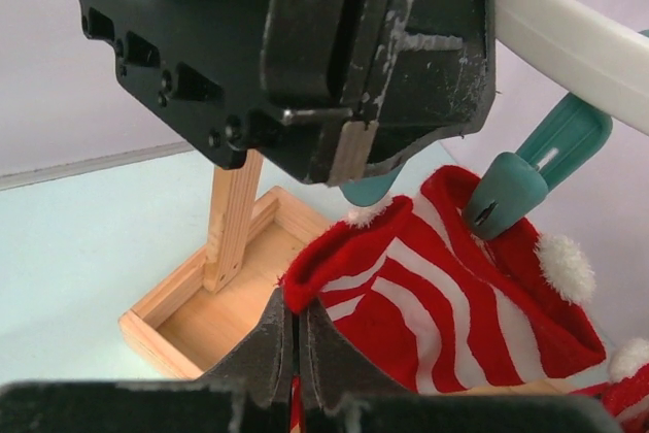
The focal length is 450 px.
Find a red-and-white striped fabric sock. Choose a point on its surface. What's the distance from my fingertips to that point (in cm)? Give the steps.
Where the fingertips would meet: at (295, 298), depth: about 14.9 cm
Red-and-white striped fabric sock: at (452, 306), depth: about 16.2 cm
Forward = object depth - fingertip depth = 16.2 - 14.9 = 1.3 cm
Right of the fingertips: about 5.7 cm
Down from the fingertips: about 0.5 cm
Distance = sqrt(forward^2 + right^2 + down^2) = sqrt(1.3^2 + 5.7^2 + 0.5^2) = 5.9 cm
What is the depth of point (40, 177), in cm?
57.8
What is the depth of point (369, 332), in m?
0.18
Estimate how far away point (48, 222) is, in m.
0.50
